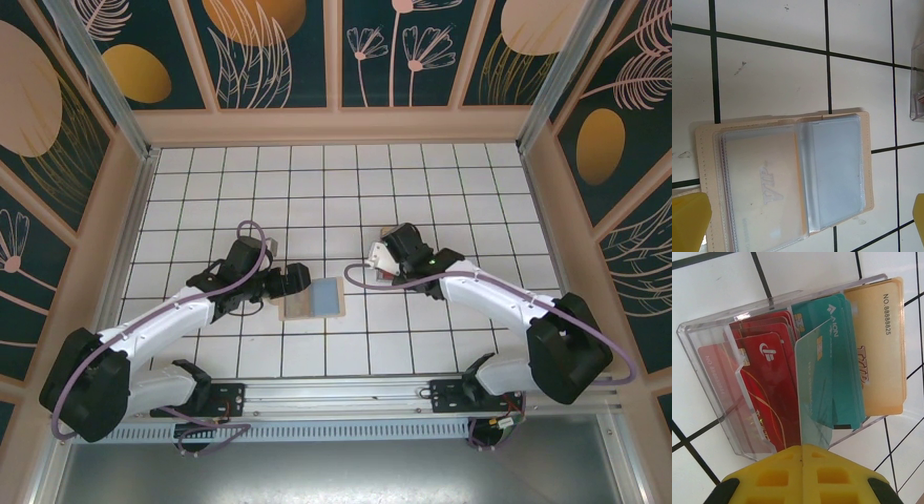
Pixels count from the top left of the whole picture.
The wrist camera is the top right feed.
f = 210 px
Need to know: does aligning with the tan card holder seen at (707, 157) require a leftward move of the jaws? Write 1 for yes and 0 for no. 1
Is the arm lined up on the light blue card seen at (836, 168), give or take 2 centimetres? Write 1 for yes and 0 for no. 0
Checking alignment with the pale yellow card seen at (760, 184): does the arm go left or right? left
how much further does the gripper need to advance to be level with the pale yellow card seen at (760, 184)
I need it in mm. 50 millimetres
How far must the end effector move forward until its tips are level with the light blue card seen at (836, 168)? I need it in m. 0.086 metres
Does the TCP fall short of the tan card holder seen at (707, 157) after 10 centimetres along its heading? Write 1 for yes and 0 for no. 0
